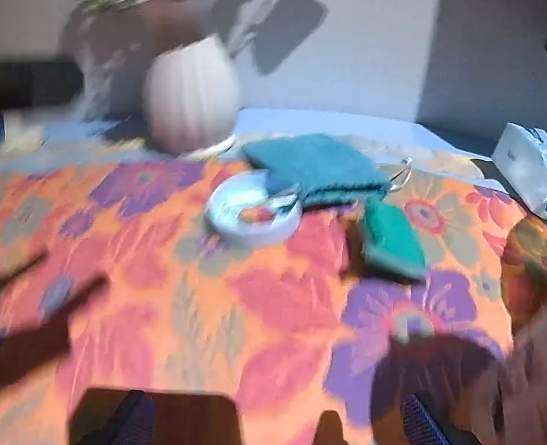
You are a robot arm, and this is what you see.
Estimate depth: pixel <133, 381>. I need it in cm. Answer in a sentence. The distance from the camera to pixel <133, 381> is 17.2 centimeters.
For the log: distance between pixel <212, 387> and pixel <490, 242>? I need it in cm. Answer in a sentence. As the crow flies, pixel <212, 387> to pixel <490, 242> is 23.0 centimeters.
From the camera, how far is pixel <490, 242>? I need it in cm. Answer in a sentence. Looking through the camera, pixel <490, 242> is about 23.9 centimeters away.
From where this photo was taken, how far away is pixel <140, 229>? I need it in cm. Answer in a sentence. From the viewpoint of this photo, pixel <140, 229> is 26.7 centimeters away.
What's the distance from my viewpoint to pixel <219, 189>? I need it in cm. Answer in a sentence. In this image, the depth of pixel <219, 189> is roughly 26.5 centimeters.
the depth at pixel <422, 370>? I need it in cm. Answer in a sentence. Relative to the camera, pixel <422, 370> sits at a depth of 16.9 centimeters.
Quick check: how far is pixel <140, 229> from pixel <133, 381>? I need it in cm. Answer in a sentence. The segment joining pixel <140, 229> and pixel <133, 381> has a length of 13.0 centimeters.
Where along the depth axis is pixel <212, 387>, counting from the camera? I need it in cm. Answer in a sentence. Pixel <212, 387> appears at a camera distance of 16.9 centimeters.
